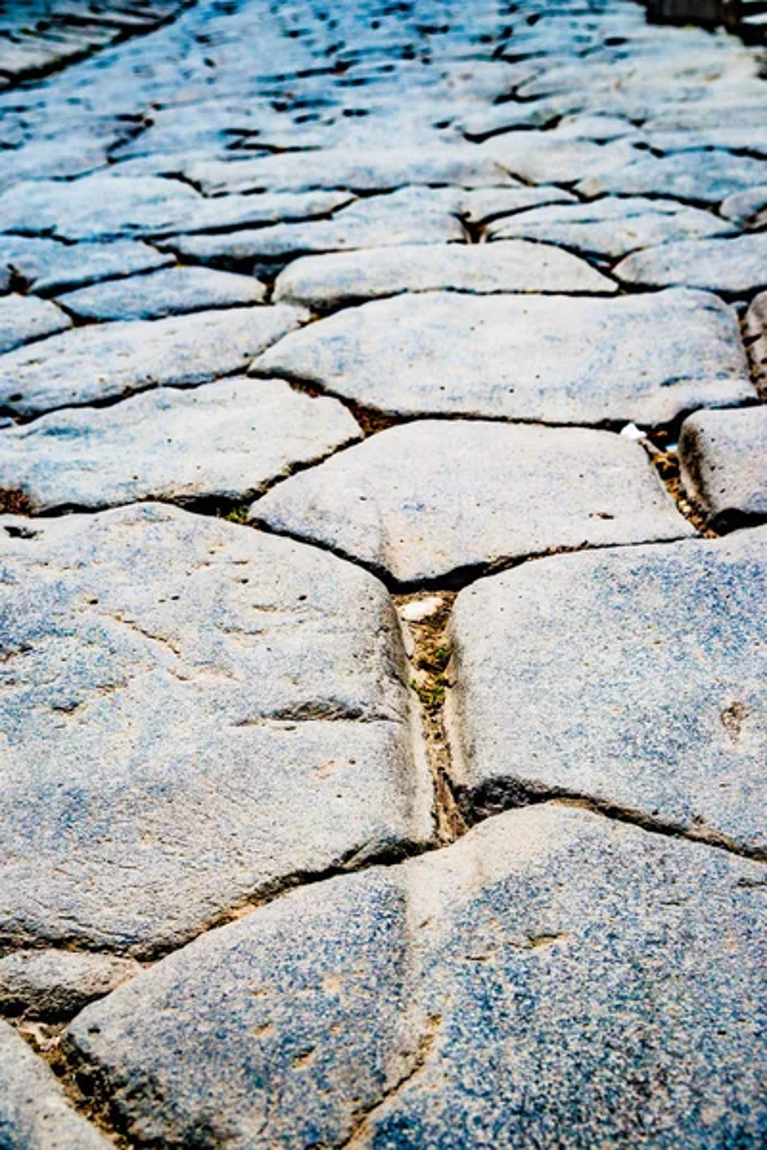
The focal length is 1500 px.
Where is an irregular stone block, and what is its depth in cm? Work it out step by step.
Location: (526, 357)
Edges: (261, 357), (744, 357)
Apparent size = 744 - 261 = 483 px
Actual size ≈ 70.0 cm
Distance = focal length × actual size / apparent size = 1500 × 70.0 / 483 = 217.4 cm
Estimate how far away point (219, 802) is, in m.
1.534
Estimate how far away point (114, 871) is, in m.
1.486
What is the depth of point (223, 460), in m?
1.975
